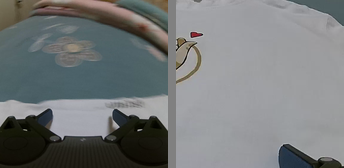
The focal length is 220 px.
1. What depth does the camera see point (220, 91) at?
Approx. 0.18 m.
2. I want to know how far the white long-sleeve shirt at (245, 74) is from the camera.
Approx. 0.21 m.
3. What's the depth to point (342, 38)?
Approx. 0.31 m.
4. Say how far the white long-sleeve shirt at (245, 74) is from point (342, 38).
Approx. 0.18 m.
